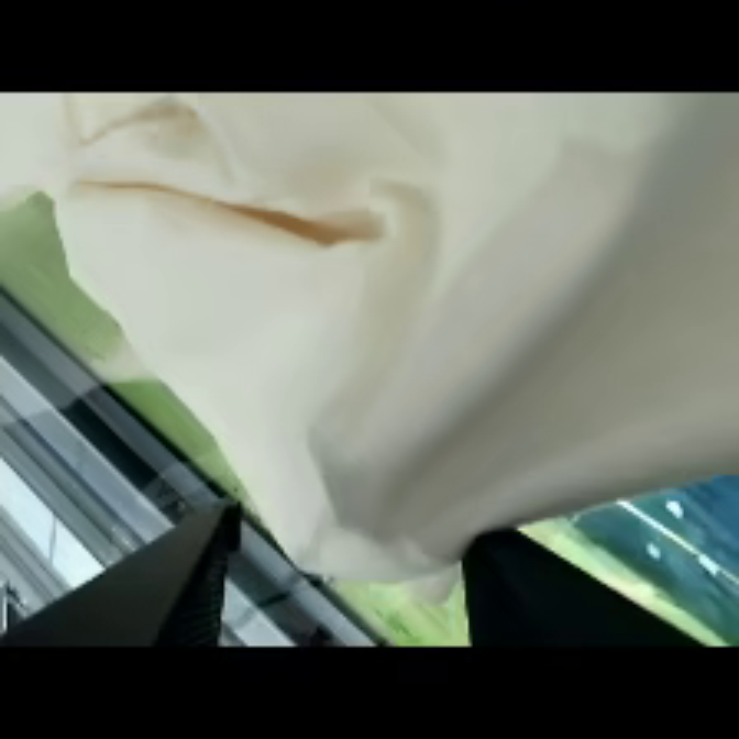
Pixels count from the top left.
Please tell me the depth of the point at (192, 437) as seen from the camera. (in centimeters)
32.4 centimeters.
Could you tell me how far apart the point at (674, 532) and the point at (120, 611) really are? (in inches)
5.8 inches.
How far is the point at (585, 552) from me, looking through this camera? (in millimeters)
213 millimeters.
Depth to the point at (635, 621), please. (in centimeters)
10.9 centimeters.
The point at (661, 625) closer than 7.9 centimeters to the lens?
No.
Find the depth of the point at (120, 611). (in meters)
0.109 meters.
